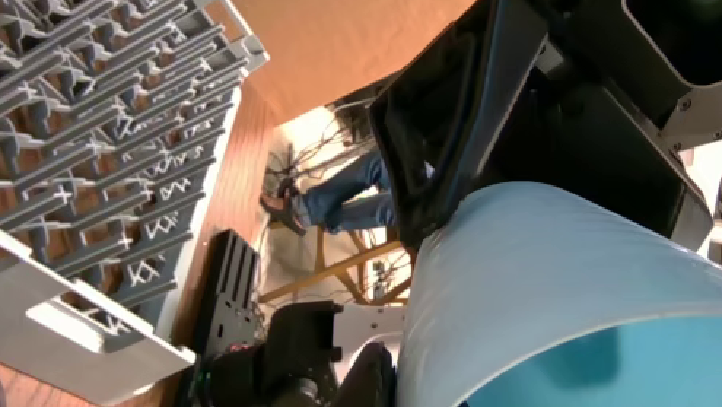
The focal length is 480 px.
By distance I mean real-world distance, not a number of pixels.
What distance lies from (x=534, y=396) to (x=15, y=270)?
29.1 centimetres

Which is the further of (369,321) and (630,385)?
(369,321)

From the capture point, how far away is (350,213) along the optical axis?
2022 mm

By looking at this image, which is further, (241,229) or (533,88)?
(241,229)

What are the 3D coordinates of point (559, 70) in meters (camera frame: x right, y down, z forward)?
(0.067, -0.045, 0.155)

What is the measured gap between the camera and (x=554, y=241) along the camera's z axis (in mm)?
82

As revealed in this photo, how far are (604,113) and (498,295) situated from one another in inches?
4.05

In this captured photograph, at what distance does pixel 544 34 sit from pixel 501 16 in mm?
18

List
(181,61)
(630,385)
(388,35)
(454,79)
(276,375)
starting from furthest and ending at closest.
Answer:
(388,35) > (181,61) > (276,375) > (454,79) > (630,385)

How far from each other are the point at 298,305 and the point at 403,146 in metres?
0.331

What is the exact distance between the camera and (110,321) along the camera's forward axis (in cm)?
33.5

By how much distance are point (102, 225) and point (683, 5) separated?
45.9 cm

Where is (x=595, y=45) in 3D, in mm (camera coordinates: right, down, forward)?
(77, -52, 150)

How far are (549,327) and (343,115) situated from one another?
347.9 centimetres

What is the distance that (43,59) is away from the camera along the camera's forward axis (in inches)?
16.76

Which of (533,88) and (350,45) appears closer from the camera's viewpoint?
(533,88)

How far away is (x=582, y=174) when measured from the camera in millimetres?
165

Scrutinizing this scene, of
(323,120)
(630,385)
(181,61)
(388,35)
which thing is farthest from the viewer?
(323,120)

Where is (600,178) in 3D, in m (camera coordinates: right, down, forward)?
(0.085, -0.009, 0.163)

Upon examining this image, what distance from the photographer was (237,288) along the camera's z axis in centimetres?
56.9

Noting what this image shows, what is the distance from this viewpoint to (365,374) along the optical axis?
7.9cm

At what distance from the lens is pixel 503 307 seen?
0.073 meters

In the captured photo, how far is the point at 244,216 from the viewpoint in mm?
678
